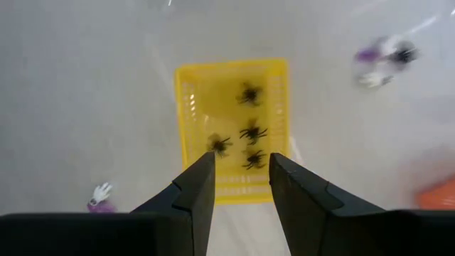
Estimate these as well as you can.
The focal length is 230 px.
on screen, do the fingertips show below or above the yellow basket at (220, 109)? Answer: In the picture, the fingertips are below the yellow basket at (220, 109).
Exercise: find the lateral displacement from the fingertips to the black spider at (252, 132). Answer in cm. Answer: Around 2 cm right.
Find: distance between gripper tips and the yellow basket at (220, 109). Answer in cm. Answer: My estimate: 18 cm.
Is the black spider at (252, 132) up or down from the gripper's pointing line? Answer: Go down.
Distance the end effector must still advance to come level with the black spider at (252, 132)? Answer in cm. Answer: 18 cm or so.
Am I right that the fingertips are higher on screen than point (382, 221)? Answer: Yes.
